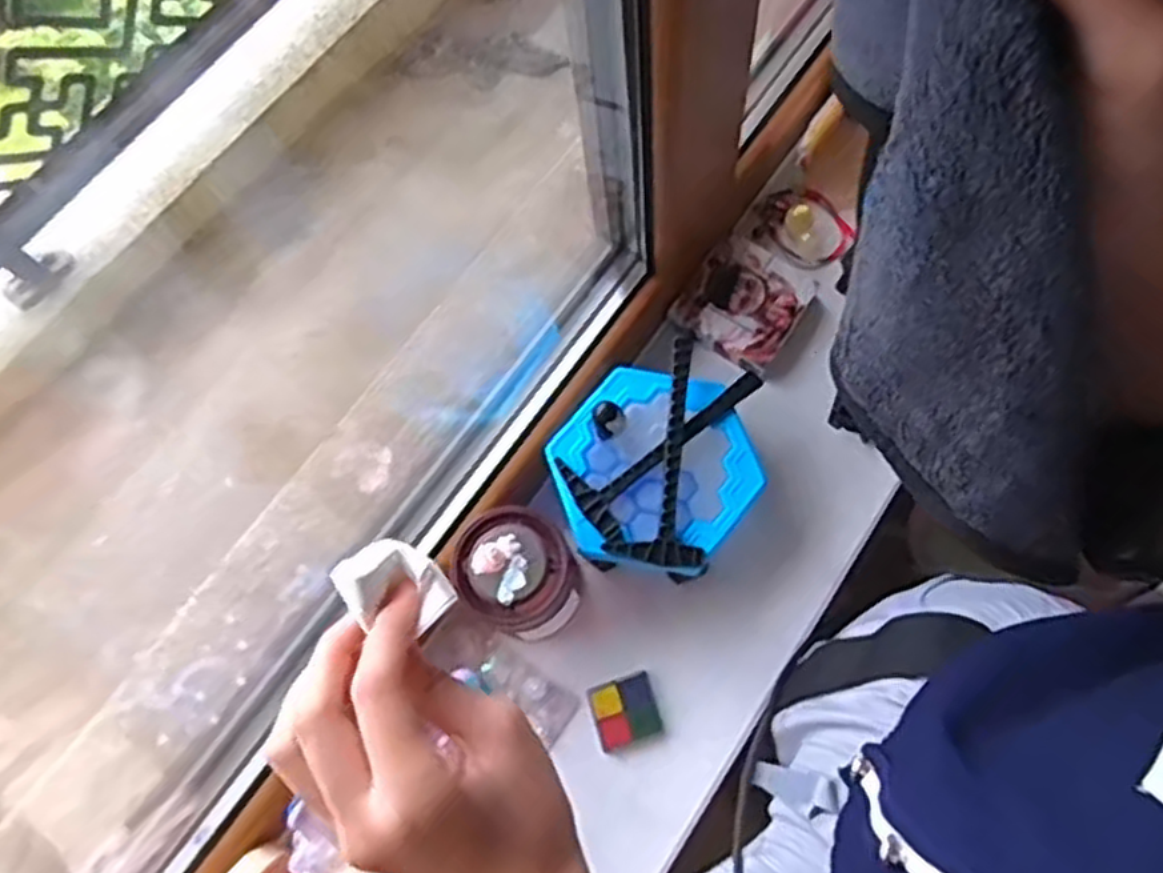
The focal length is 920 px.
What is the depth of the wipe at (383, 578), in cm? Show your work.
Opposite edges: (363, 547), (425, 634)
Physical size: about 3.5 cm
Size in pixels = sqrt((425 - 363)^2 + (634 - 547)^2) = 107 px
Distance = focal length * physical size / size in pixels = 920 * 3.5 / 107 = 30.1 cm
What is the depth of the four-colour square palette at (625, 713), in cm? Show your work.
Opposite edges: (615, 679), (637, 749)
Physical size: about 4.5 cm
Size in pixels = sqrt((637 - 615)^2 + (749 - 679)^2) = 73 px
Distance = focal length * physical size / size in pixels = 920 * 4.5 / 73 = 56.7 cm
